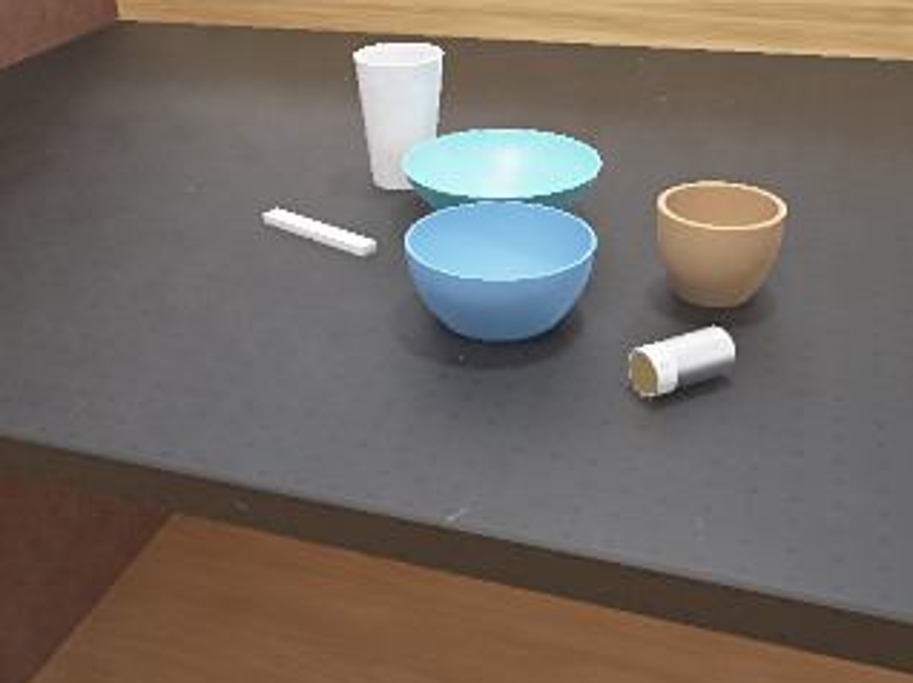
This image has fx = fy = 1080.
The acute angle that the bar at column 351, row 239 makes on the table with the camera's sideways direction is 39 deg.
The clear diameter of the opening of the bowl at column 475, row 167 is 5 in.
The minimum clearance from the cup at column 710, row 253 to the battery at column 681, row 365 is 2 in.
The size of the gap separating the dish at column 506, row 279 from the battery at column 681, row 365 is 2 in.
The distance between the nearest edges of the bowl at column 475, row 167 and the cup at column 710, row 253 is 3 in.
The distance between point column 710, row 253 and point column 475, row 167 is 10 in.
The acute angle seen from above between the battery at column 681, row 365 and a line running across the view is 28 deg.
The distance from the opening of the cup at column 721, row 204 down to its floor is 2 in.
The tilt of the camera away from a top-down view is 60 deg.
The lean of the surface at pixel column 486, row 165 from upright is 44 deg.
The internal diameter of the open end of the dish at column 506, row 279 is 4 in.
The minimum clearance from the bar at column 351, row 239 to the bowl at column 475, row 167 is 2 in.
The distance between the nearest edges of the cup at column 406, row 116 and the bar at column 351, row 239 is 3 in.
